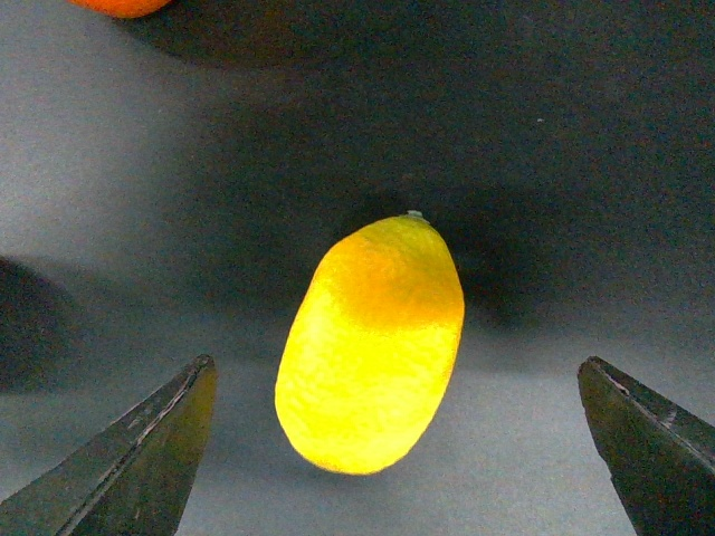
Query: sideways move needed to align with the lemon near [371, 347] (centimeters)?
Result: About 0.4 centimetres to the left, I think.
